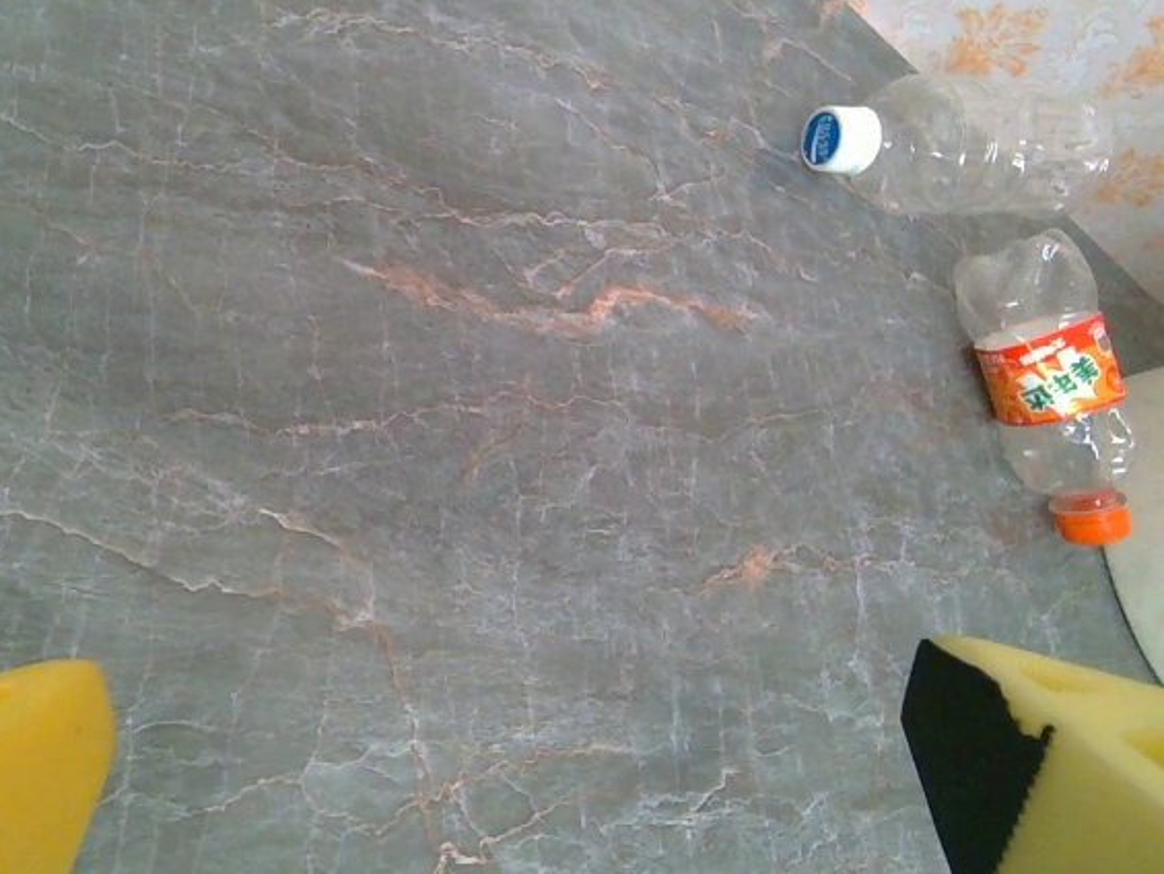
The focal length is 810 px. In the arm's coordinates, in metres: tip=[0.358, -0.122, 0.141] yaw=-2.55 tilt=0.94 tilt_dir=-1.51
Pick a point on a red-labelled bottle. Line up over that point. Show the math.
Red-labelled bottle: at (1047, 380)
Spot straight below the gripper: (211, 667)
Error right in the image ≈ 0.367 m
Error up in the image ≈ 0.123 m
Image right, in the arm's axes = (cos(yaw), sin(yaw)) = (cos(-2.55), sin(-2.55)) = (-0.830, -0.558)
Image up, in the arm's axes = (-sin(yaw), cos(yaw)) = (0.558, -0.830)
Move = error right × image right + error up × image up = 0.367 × (-0.830, -0.558) + 0.123 × (0.558, -0.830) = (-0.236, -0.307) m
Target = tip + move = (0.358, -0.122) + (-0.236, -0.307) = (0.122, -0.429) m
Distance to move = √((-0.236)² + (-0.307)²) = 0.387 m
Lined up before moving (within 0.02 m)? 0.387 ≥ 0.02, so no
